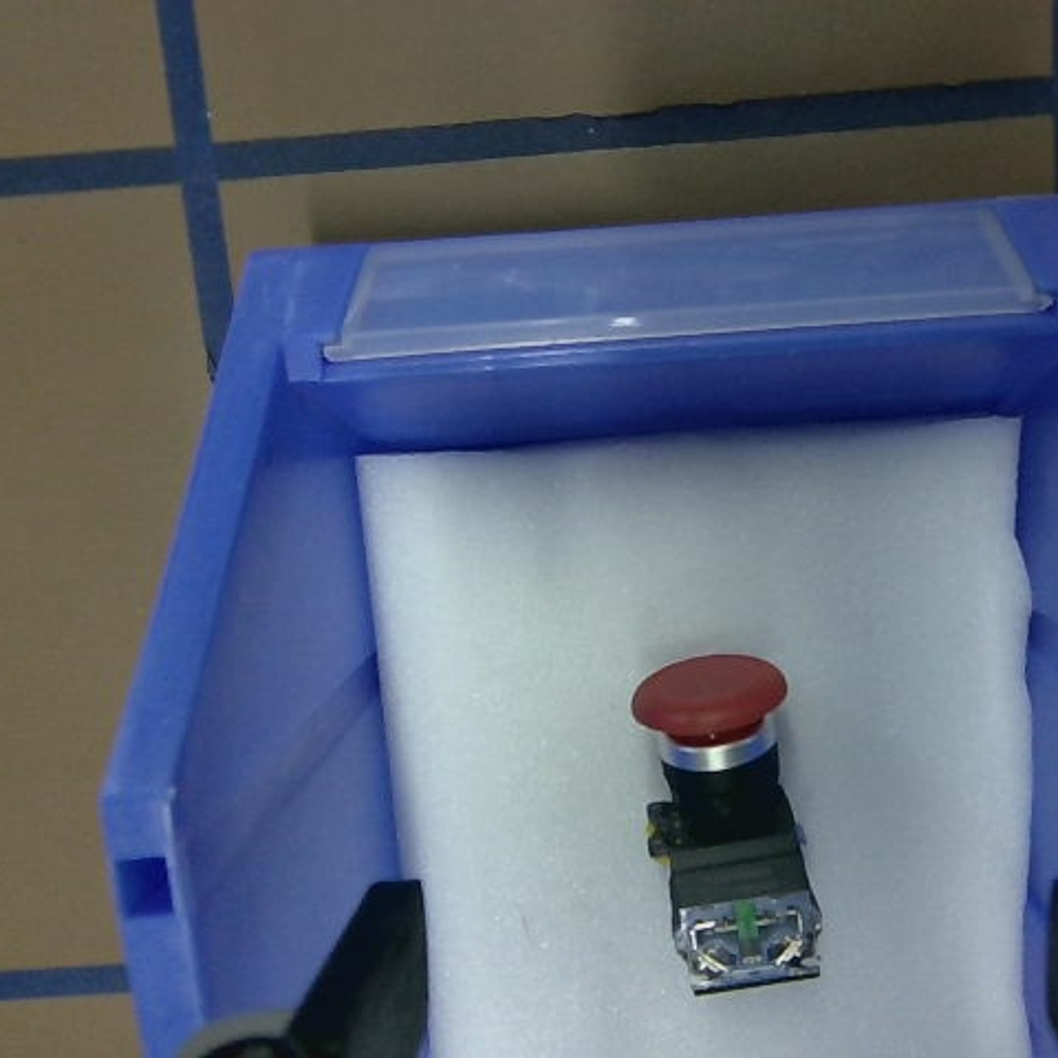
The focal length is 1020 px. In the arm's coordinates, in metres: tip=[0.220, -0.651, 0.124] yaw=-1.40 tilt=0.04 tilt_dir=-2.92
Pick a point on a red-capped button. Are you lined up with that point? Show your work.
Red-capped button: pixel (717, 695)
Spot straight below the gripper: (718, 723)
Offset right in the image ~ 0.000 m
Offset up in the image ~ 0.005 m
Image right, in the arm's axes = (cos(yaw), sin(yaw)) = (cos(-1.40), sin(-1.40)) = (0.170, -0.985)
Image up, in the arm's axes = (-sin(yaw), cos(yaw)) = (0.985, 0.170)
Move = offset right * image right + offset up * image up = 0.000 * (0.170, -0.985) + 0.005 * (0.985, 0.170) = (0.005, 0.001) m
Goal = tip + move = (0.220, -0.651) + (0.005, 0.001) = (0.225, -0.650) m
Length of the move = sqrt(0.005**2 + 0.001**2) = 0.005 m
Lined up (within 0.02 m)? 0.005 < 0.02, so yes
